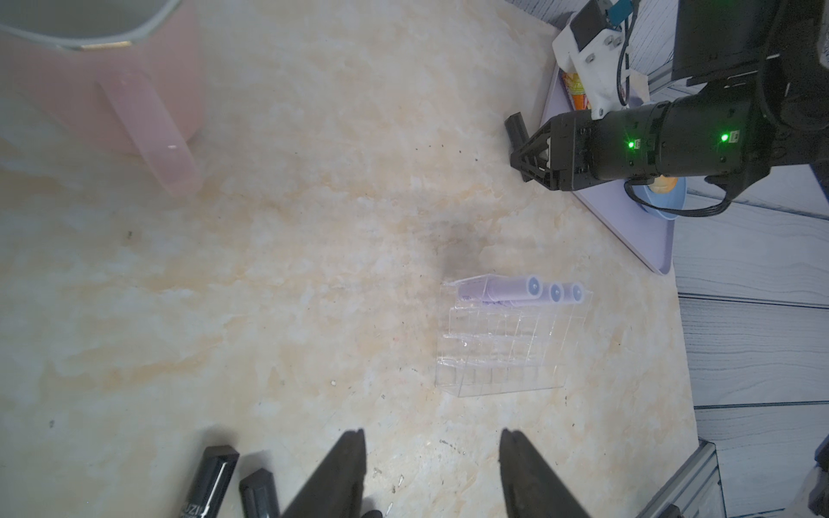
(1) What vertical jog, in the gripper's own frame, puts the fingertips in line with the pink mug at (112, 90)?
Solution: 0.096 m up.
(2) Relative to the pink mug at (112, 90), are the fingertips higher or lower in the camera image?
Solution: Lower.
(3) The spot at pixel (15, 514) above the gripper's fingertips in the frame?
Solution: No.
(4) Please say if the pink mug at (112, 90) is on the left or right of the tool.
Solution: Left.
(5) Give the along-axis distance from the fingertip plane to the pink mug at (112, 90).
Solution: About 0.057 m.
